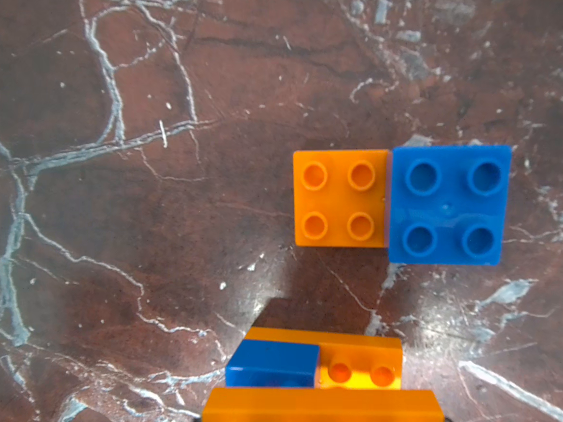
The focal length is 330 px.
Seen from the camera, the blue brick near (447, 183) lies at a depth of 9.0 cm.
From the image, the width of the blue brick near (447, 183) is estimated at 3.2 cm.
